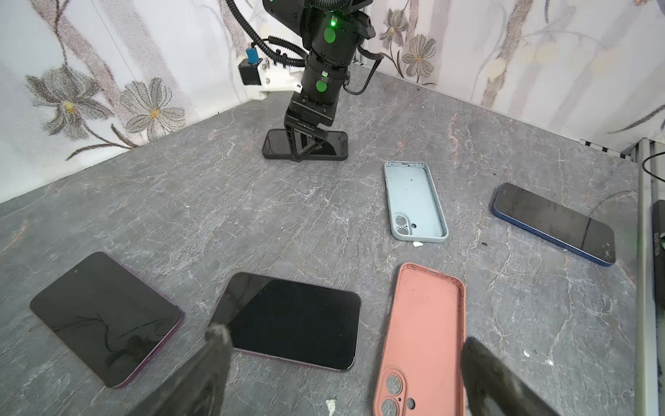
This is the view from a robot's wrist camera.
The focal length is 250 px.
What is the depth value of the point at (364,189)? Measure in inches. 15.0
Give the depth of the point at (204,127) relative to the camera. Measure in inches. 19.6
How far is the point at (474,113) from where the picture was taken? Measure in inches. 21.0
how far away is the point at (340,27) from the camera in this shot
Measure in inches. 11.2
Say the depth of the point at (518,306). Measure in inches. 10.2
